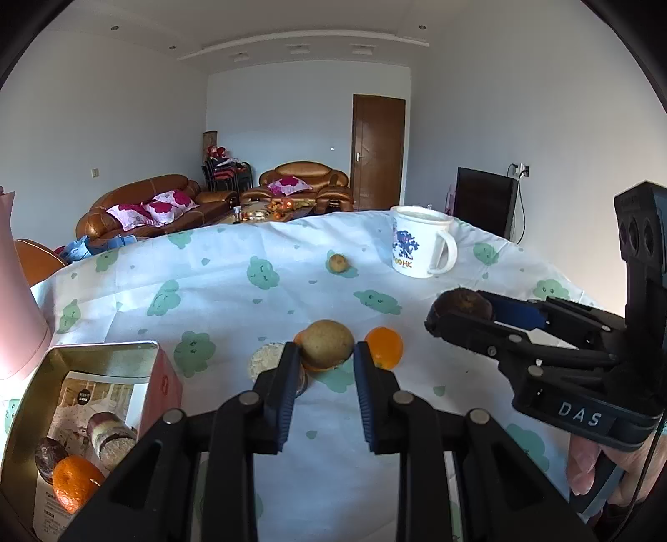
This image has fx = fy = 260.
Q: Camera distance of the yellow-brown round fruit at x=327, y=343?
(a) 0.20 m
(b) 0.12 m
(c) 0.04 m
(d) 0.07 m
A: (b) 0.12 m
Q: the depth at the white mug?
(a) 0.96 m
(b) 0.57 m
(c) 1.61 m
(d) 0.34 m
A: (d) 0.34 m
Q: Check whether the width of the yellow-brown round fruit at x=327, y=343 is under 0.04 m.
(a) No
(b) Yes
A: (b) Yes
